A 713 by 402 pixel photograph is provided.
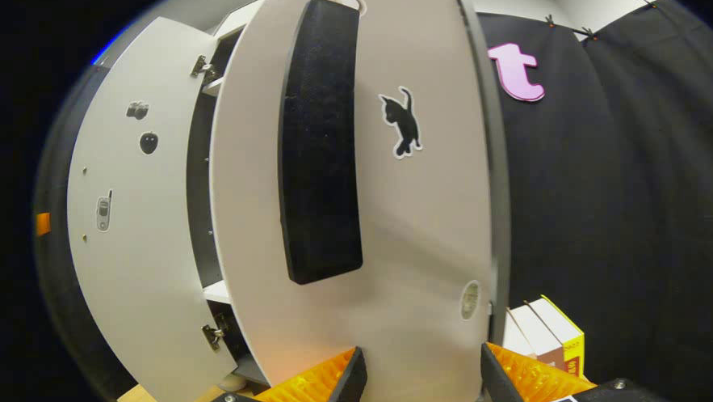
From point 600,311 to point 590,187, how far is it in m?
0.487

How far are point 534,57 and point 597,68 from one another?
29.3 cm

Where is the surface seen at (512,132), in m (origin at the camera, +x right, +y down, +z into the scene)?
(0.474, -0.264, 0.683)

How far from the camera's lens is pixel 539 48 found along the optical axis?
668 mm

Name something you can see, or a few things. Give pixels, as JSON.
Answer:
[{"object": "cat sticker", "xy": [401, 120]}, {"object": "long black handle", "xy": [320, 141]}]

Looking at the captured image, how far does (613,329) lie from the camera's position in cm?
43.3

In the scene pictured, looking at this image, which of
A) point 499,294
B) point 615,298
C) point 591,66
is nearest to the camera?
point 499,294

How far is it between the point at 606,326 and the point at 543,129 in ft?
2.681

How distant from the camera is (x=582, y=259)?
542 mm

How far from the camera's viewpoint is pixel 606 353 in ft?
1.386

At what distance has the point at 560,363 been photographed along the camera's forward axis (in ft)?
0.698

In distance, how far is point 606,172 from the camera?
53.3 cm

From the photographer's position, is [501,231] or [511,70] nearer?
[501,231]

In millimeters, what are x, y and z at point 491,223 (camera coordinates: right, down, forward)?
(140, 25, 242)

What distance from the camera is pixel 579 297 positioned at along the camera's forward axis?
0.528m

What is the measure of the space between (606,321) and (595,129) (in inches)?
30.48

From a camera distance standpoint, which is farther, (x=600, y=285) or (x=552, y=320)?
(x=600, y=285)

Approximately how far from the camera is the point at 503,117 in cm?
69.7
